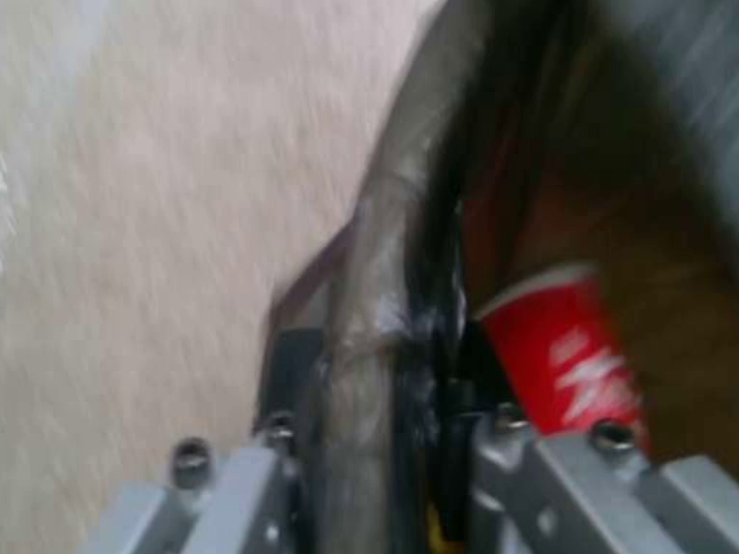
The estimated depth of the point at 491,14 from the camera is 0.136m.
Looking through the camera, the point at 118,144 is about 0.382m away.
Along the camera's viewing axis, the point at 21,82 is 0.395m out.
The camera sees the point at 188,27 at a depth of 0.449m.
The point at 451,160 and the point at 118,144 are 0.350m apart.
